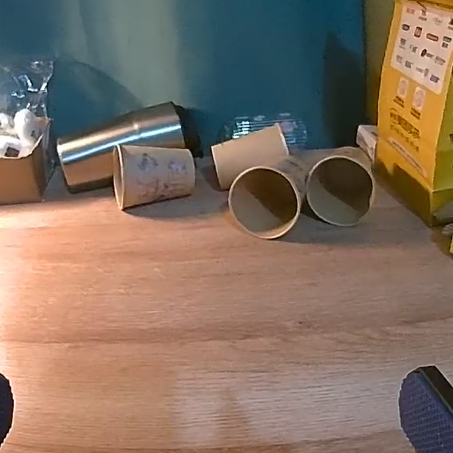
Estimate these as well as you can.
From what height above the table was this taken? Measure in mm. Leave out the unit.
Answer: 260
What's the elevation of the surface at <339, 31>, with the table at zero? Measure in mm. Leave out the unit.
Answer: 165
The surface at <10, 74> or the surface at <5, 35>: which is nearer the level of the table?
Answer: surface at <10, 74>
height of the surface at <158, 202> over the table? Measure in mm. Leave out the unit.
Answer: 0
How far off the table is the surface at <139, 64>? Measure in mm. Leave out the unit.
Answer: 128
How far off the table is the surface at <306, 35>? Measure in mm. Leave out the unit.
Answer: 159
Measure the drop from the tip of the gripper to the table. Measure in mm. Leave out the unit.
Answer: 159
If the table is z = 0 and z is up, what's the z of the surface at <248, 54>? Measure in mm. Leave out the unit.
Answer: 136
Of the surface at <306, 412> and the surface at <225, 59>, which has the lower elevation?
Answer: surface at <306, 412>
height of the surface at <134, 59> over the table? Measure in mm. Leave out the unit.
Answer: 135
